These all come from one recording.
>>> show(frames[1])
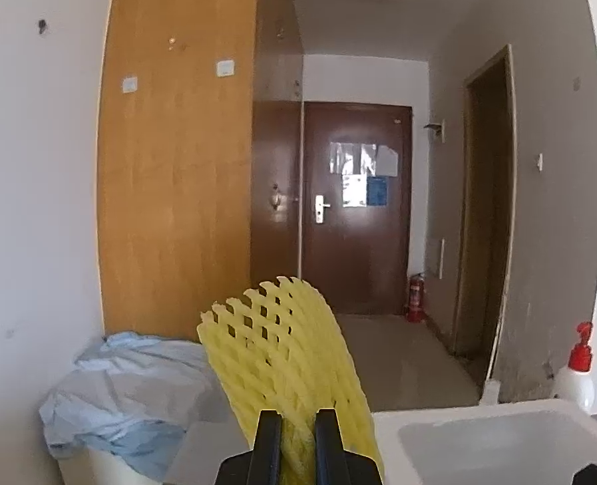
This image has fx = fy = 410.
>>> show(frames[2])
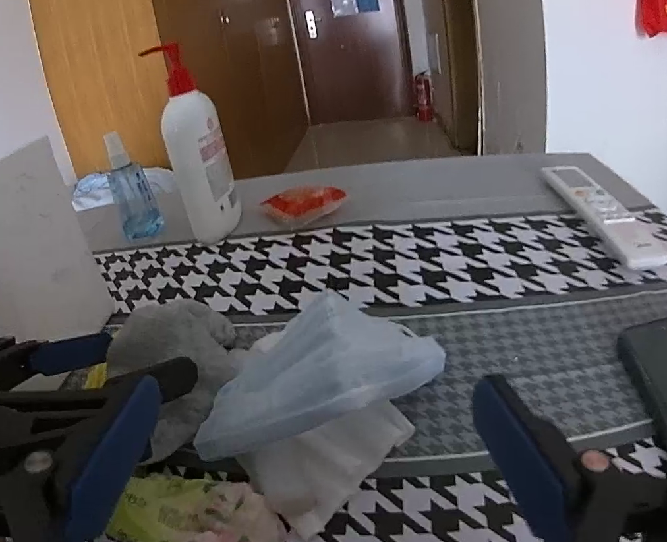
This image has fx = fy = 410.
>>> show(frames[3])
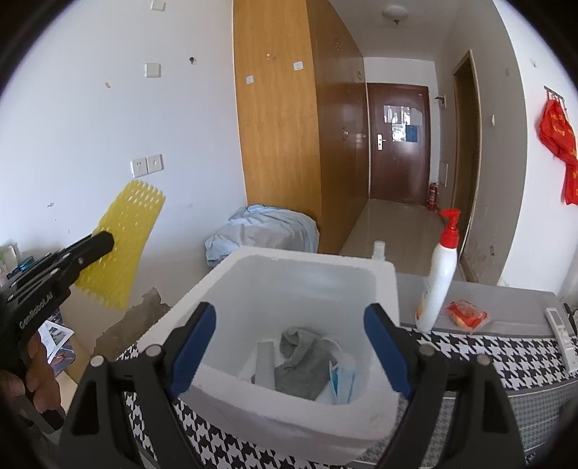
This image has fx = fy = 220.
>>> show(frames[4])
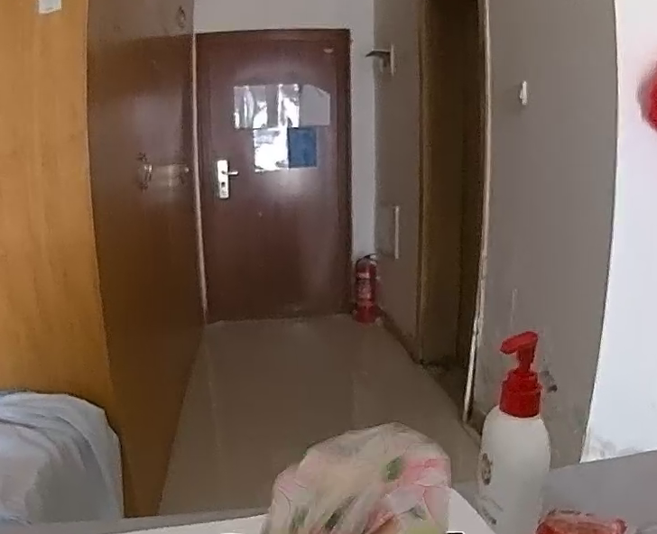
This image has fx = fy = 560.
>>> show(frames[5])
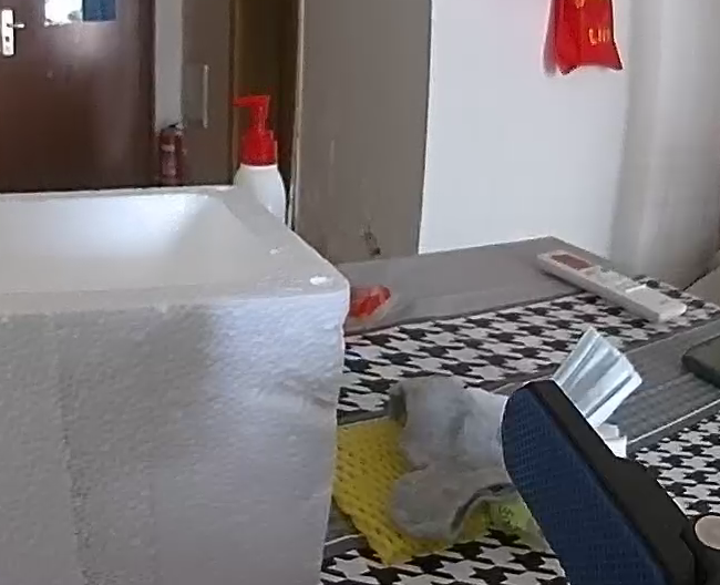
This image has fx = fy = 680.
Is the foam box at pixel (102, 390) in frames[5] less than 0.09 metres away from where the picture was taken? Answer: no
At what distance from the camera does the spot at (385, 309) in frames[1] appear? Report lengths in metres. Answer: 3.91 metres
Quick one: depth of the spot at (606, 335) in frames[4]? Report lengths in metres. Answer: 1.35 metres
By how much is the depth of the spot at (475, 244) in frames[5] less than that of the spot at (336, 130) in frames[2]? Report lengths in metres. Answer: 1.70 metres
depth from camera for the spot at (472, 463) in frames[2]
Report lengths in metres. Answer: 0.17 metres
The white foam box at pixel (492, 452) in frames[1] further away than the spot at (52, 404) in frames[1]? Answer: no
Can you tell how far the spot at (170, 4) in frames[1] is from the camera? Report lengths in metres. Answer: 1.32 metres
